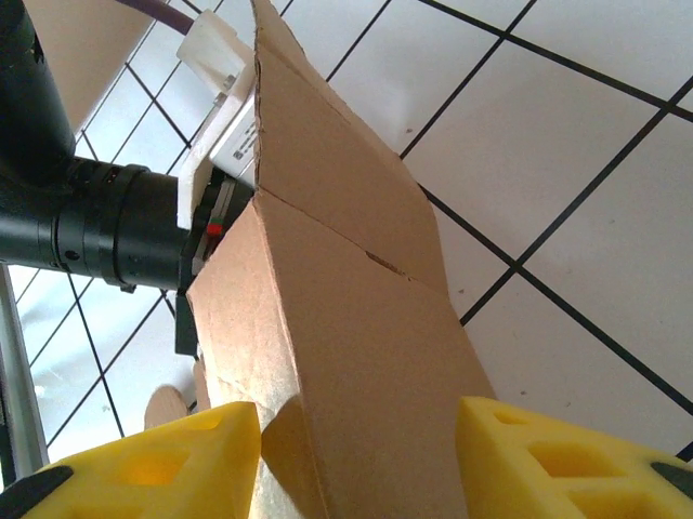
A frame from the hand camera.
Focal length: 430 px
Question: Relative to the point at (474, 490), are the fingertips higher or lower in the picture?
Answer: The fingertips are higher in the picture.

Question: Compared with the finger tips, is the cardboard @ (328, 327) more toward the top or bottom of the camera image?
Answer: The cardboard @ (328, 327) is closer to the top edge than the finger tips.

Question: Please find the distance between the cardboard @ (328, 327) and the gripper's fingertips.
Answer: Right now, the cardboard @ (328, 327) is 22mm from the gripper tips.

